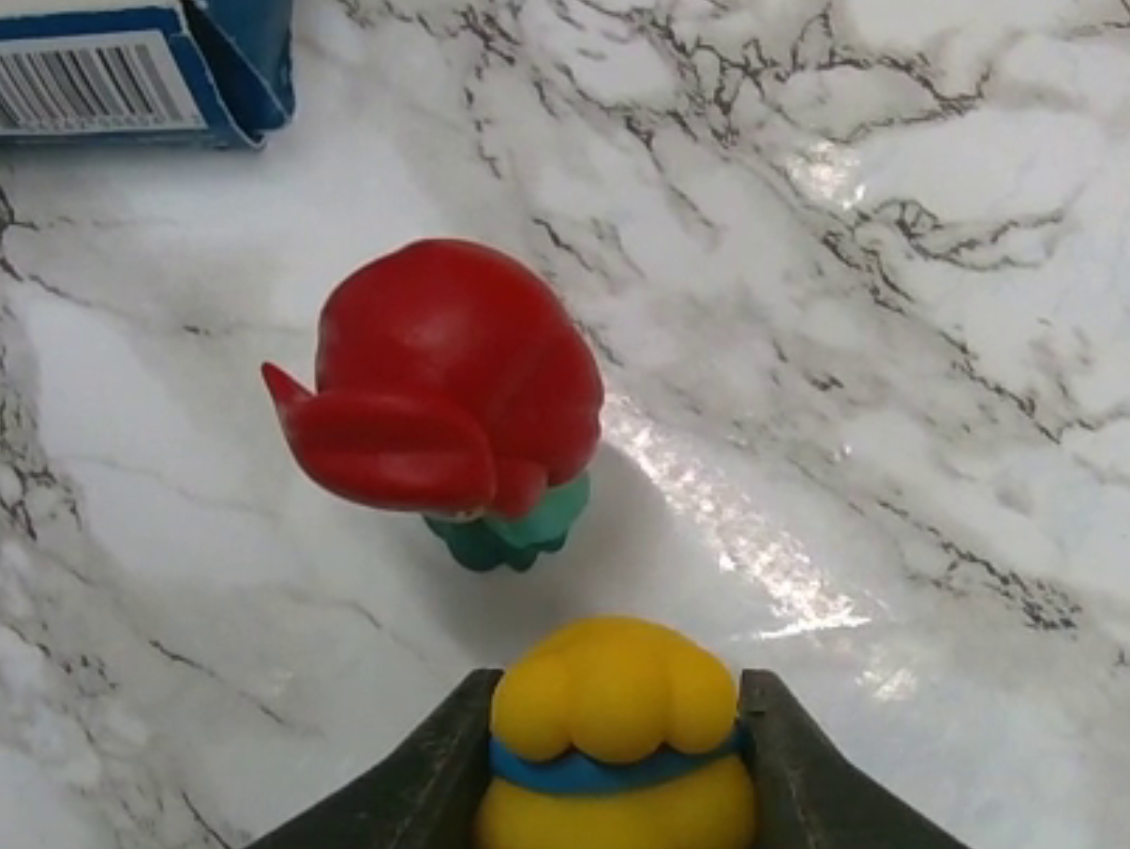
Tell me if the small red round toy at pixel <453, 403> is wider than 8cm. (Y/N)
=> N
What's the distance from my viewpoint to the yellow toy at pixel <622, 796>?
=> 11.4cm
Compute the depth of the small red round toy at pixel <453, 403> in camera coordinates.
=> 11.9cm
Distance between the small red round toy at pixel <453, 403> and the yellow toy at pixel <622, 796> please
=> 4.5cm
